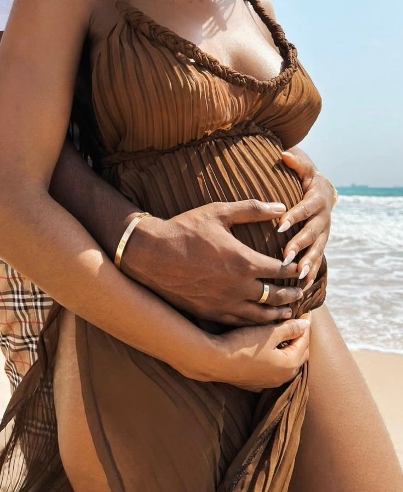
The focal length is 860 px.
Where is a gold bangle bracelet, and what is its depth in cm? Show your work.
Location: (127, 237)
Endpoints: (114, 264), (142, 212)
Span in the image = √((142 - 114)² + (264 - 212)²) = 59 px
True span ≈ 6.2 cm
Distance from the camera = focal length · true span / span in the image = 860 · 6.2 / 59 = 90.4 cm
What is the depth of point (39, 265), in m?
0.878
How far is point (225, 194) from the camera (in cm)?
96.8
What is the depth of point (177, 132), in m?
0.961
